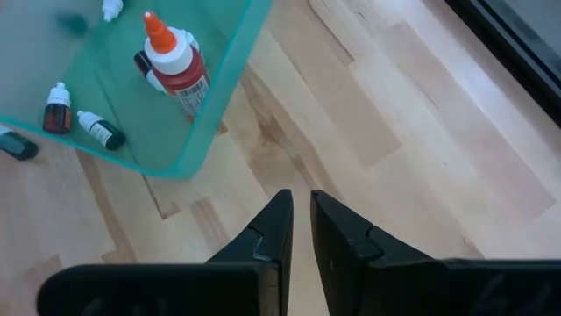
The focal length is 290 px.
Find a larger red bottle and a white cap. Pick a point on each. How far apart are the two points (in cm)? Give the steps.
Larger red bottle: at (180, 70), depth ~ 18.4 cm
White cap: at (59, 96), depth ~ 25.8 cm
Difference across the image ~ 13.7 cm
Depth difference = 25.8 - 18.4 = 7.4 cm
Distance = sqrt(difference across the image**2 + depth difference**2) = sqrt(13.7**2 + 7.4**2) = 15.6 cm
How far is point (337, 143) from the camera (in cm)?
26.4
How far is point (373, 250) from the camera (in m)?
0.064
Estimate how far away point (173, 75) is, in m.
0.187
